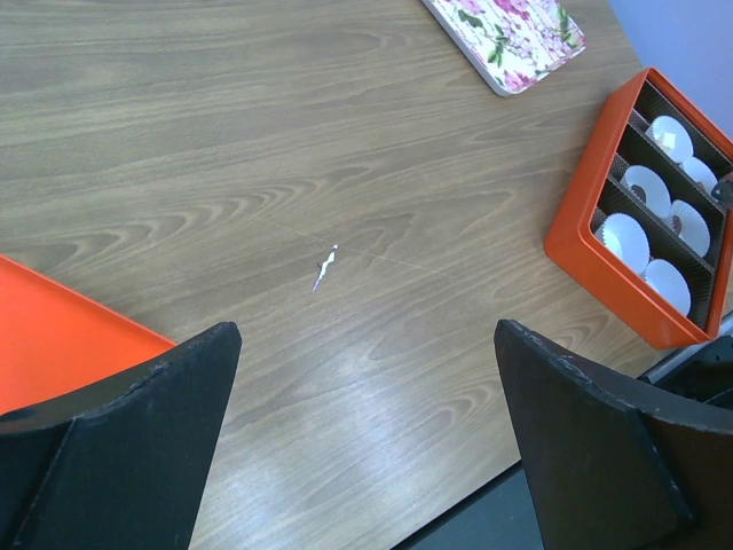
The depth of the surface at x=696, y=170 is 60.2 centimeters.
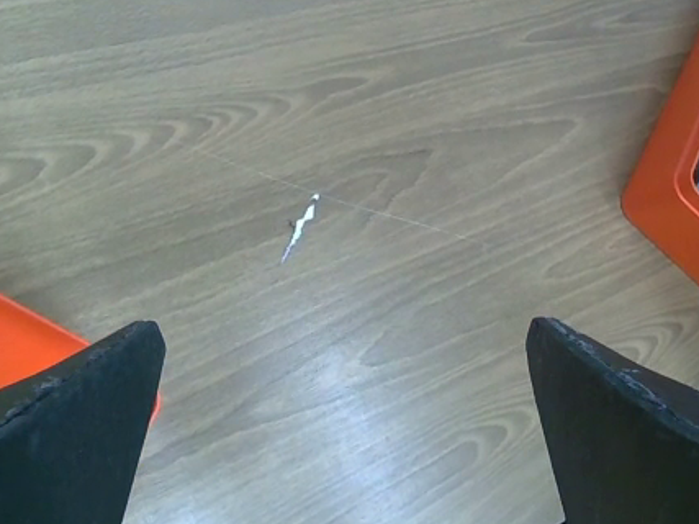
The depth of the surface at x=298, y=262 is 36.7 centimeters.
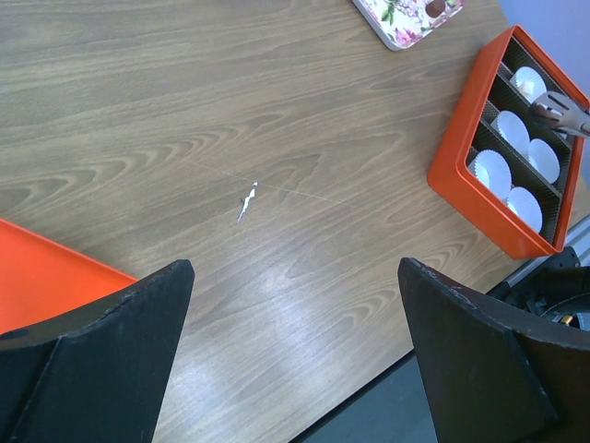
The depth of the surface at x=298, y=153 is 40.9 centimeters.
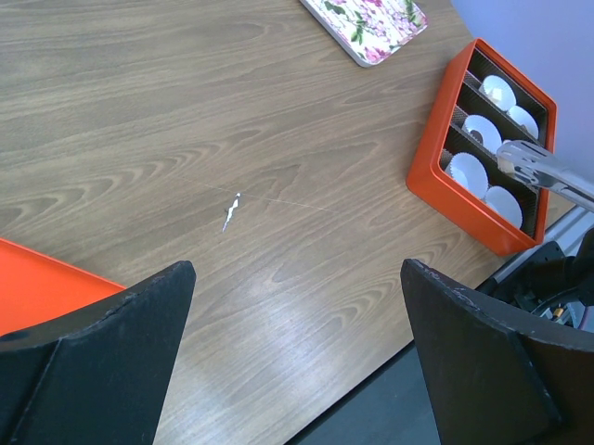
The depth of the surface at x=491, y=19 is 72.3 centimeters.
